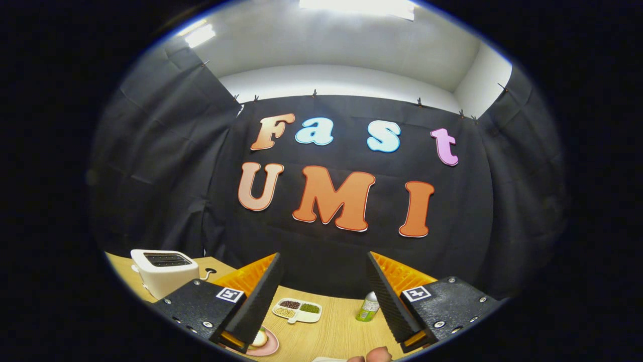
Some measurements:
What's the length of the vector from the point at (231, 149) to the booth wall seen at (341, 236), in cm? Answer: 103.4 cm
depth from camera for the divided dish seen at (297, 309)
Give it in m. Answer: 0.403 m
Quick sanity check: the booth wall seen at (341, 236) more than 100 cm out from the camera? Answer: no
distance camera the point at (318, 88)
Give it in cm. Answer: 125.5 cm
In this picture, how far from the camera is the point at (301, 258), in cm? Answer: 72.6 cm
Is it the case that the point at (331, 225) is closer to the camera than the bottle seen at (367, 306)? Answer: no
